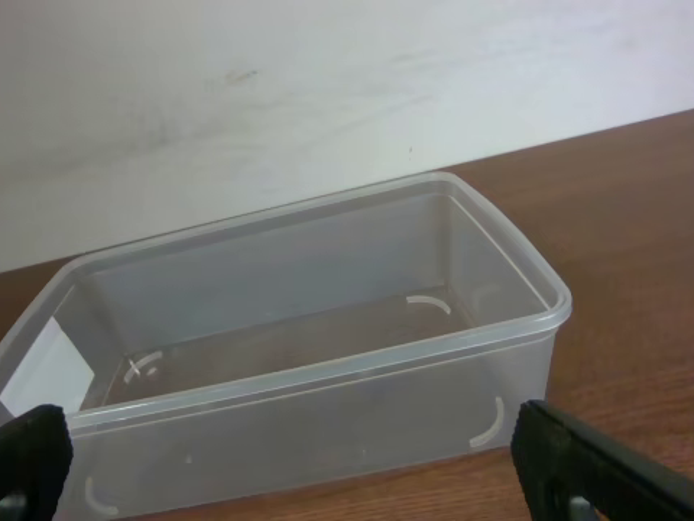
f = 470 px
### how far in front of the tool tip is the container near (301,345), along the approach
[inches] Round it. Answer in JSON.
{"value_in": 9}

